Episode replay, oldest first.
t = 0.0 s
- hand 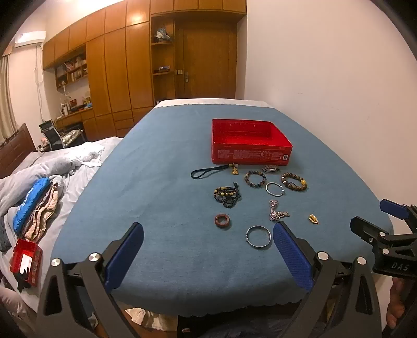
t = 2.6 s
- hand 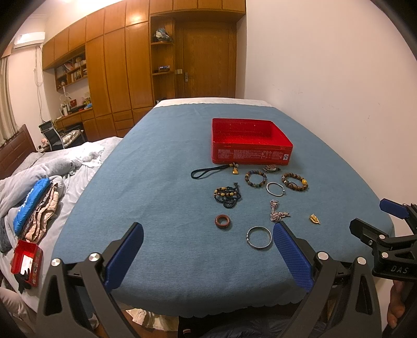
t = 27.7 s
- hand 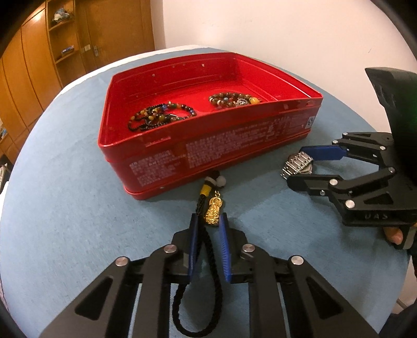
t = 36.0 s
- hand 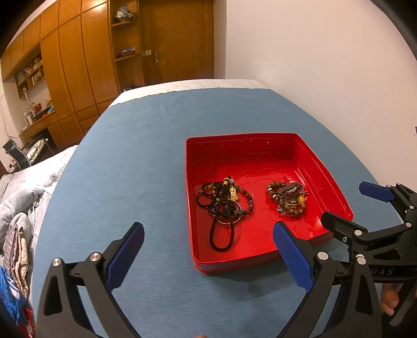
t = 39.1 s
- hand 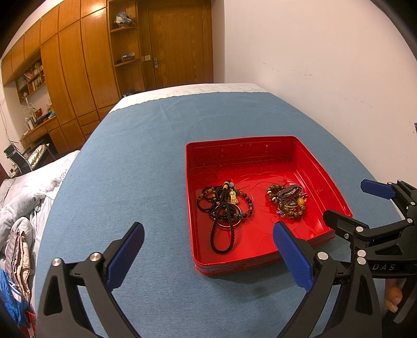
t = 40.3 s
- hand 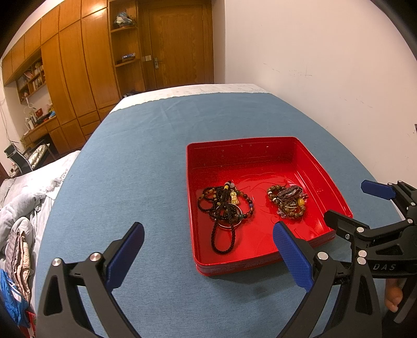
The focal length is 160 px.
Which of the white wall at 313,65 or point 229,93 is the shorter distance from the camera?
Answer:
The white wall at 313,65
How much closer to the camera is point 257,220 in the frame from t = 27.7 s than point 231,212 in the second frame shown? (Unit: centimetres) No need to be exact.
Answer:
20 cm
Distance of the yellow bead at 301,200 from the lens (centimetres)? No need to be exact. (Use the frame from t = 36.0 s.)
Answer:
25 cm
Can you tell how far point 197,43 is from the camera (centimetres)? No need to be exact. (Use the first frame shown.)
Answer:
199 cm
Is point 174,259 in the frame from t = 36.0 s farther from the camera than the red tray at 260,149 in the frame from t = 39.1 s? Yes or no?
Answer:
No
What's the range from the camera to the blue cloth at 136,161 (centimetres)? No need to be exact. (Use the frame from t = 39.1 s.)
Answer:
38 cm
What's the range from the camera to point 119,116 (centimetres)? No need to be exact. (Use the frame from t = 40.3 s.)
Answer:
64 cm
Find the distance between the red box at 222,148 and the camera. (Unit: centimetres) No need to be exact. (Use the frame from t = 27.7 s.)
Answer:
13 cm
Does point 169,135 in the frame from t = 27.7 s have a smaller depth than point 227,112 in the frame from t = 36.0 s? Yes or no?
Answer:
Yes
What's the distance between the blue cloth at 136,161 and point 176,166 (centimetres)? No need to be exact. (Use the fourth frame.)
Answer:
11 cm
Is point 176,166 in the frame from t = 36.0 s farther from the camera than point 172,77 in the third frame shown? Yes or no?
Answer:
Yes
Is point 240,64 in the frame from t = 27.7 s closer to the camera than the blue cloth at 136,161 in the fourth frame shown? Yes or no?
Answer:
Yes
